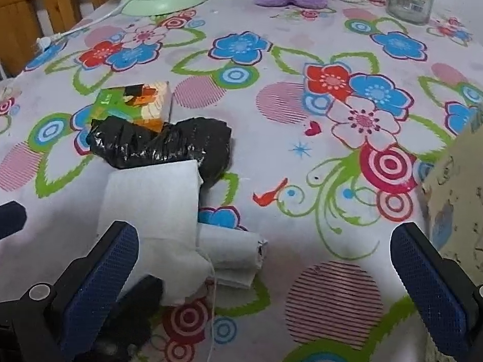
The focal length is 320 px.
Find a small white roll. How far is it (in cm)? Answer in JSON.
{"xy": [233, 249], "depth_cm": 16.9}
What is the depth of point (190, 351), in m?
0.142
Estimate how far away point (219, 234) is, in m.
0.177
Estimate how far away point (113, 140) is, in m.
0.213
